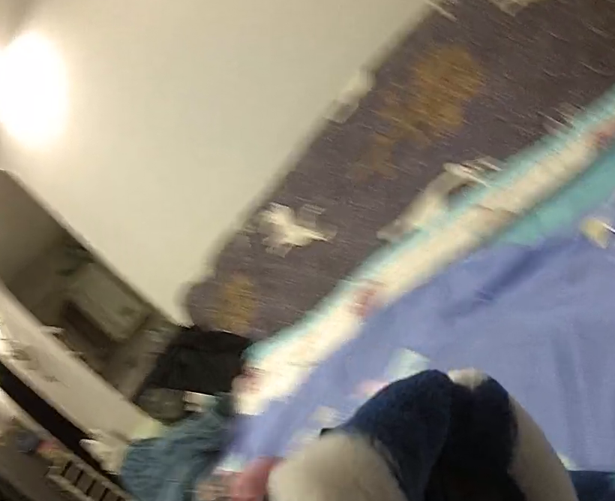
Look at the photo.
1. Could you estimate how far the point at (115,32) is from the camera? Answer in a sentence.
The camera is 152.1 cm from the point at (115,32).
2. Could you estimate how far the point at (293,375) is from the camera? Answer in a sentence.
The camera is 106.9 cm from the point at (293,375).
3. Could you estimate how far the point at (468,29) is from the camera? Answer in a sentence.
The camera is 98.3 cm from the point at (468,29).
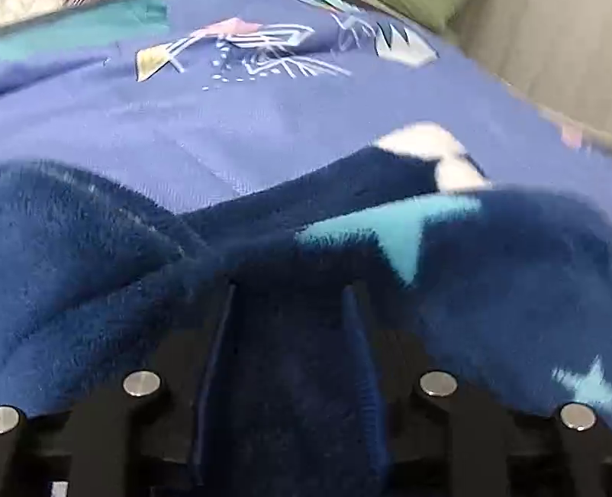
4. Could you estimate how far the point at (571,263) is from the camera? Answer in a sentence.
The camera is 15.0 cm from the point at (571,263).
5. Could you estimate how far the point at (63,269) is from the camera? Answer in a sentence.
The camera is 10.3 cm from the point at (63,269).
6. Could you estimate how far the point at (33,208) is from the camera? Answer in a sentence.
The camera is 10.8 cm from the point at (33,208).
